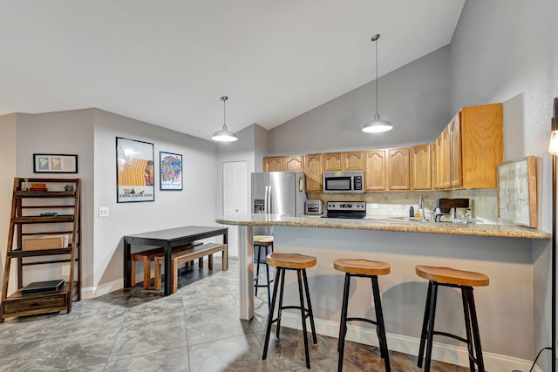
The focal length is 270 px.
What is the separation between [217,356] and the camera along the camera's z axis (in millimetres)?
2150

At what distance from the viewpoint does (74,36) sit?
2.27 metres

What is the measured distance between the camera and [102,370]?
78.5 inches

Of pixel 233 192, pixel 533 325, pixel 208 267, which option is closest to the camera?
pixel 533 325

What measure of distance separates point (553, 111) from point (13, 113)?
5047mm

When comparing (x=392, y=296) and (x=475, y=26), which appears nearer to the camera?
(x=392, y=296)

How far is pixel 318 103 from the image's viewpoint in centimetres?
531

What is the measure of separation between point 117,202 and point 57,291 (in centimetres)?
120

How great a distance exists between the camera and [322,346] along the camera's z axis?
2266 millimetres

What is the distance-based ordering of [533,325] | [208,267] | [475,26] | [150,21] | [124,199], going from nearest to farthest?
[533,325] → [150,21] → [475,26] → [124,199] → [208,267]

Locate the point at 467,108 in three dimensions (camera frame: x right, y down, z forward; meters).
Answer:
(1.62, -0.66, 2.31)

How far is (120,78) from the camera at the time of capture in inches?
116

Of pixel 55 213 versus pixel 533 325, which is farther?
pixel 55 213

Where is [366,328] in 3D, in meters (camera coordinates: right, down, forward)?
(0.75, 1.21, 2.31)

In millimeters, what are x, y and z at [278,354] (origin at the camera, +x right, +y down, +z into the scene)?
(-3, 1342, 2156)

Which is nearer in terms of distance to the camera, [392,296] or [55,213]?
[392,296]

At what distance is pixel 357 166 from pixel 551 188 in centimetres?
320

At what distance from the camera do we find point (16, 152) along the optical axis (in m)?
3.22

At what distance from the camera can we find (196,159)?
518 centimetres

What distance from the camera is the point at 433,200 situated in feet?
15.0

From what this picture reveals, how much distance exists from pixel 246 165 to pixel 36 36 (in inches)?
139

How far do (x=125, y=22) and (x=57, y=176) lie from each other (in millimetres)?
2207

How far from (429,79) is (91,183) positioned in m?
5.39
